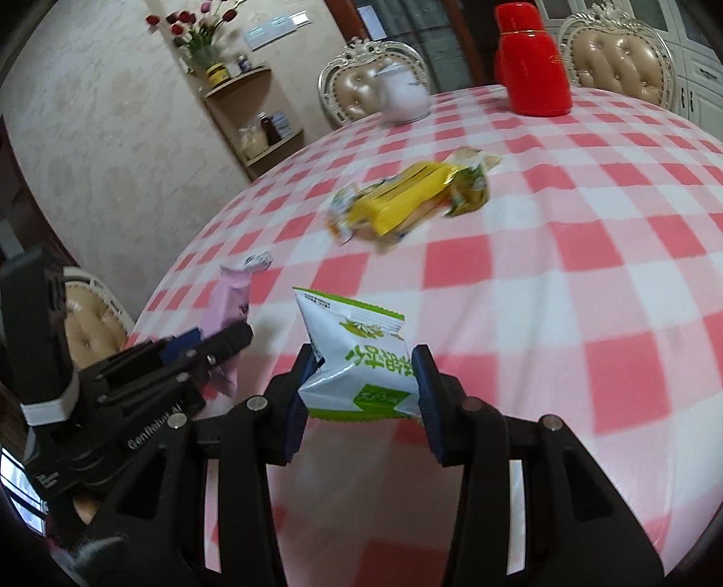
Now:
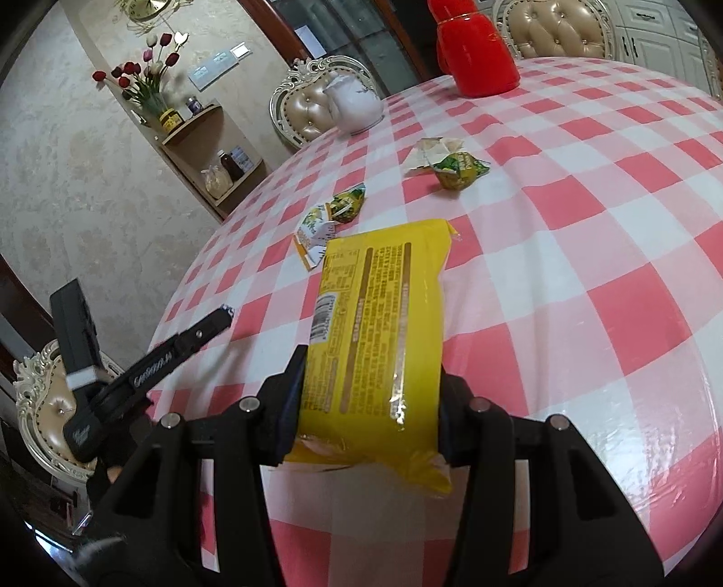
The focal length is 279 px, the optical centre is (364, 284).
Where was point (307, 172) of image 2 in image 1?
[343, 153]
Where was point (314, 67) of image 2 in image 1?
[371, 48]
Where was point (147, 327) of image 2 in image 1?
[157, 270]
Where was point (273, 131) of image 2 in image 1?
[318, 103]
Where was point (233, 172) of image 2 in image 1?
[271, 136]
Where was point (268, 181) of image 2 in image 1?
[303, 153]
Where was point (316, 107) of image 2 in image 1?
[366, 89]
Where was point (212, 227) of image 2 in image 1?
[239, 187]
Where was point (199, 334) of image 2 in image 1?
moved
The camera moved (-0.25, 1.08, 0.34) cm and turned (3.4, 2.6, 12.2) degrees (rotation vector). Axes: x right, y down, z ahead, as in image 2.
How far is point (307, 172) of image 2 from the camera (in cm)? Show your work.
Match in image 1: (343, 153)
Lens distortion: too large to triangulate
Depth ≈ 60.1 cm
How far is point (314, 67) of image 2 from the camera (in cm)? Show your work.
Match in image 1: (371, 48)
Lens distortion: too large to triangulate
Depth ≈ 108.3 cm
